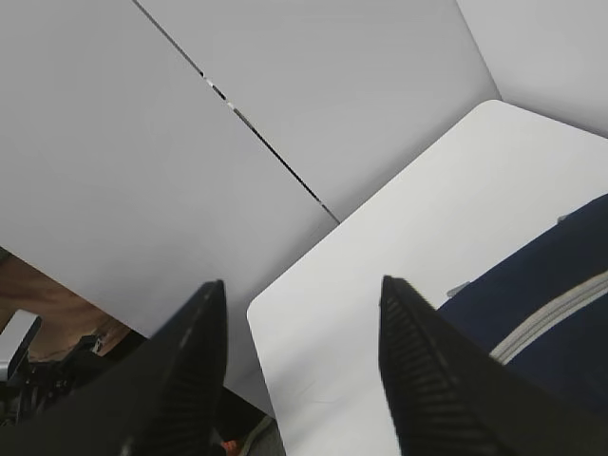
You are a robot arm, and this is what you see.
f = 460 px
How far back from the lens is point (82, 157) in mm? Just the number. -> 730
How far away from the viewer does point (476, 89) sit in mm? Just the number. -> 865
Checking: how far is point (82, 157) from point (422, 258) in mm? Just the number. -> 548
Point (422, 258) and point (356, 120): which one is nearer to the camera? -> point (422, 258)
